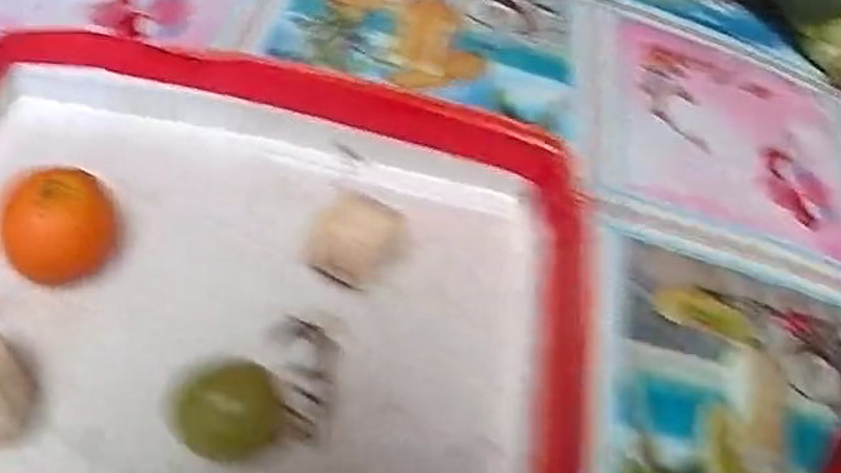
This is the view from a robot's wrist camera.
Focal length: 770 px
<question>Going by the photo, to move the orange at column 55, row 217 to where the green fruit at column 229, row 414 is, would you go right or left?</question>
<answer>Right</answer>
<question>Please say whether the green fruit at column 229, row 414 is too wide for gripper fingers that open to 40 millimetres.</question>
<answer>No</answer>
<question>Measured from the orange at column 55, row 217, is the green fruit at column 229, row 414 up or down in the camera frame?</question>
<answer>Down</answer>
